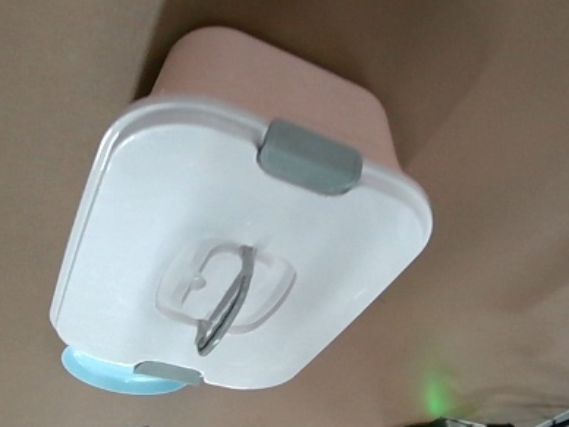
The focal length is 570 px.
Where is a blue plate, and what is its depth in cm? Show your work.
Pixel: (106, 374)
Edge pixels: (62, 360), (163, 393)
Span in pixels = √((163 - 62)² + (393 - 360)²) = 106 px
Real span ≈ 16.1 cm
Distance = focal length · real span / span in pixels = 570 · 16.1 / 106 = 86.6 cm
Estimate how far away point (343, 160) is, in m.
0.36
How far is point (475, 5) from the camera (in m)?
0.44
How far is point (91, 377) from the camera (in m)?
0.85
